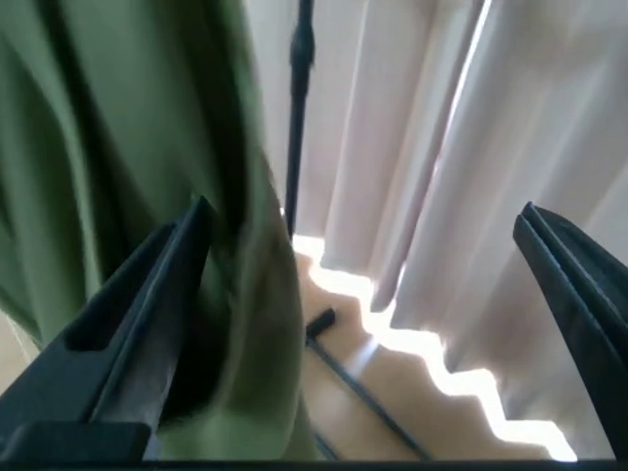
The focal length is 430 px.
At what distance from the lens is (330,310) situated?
1.12m

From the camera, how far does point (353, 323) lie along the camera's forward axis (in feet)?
3.60

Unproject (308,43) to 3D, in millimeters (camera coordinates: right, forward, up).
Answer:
(-7, 532, 241)

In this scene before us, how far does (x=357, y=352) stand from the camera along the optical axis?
1.05 meters

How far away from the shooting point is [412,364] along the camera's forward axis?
101.7cm

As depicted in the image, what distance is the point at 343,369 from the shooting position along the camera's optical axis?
1.02m

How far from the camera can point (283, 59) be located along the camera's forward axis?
857mm

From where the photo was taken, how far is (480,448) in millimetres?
891

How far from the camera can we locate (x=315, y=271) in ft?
3.90

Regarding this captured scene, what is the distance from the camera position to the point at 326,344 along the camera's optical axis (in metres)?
1.06

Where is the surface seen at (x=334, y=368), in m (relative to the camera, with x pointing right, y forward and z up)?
(0.050, 1.021, -0.321)
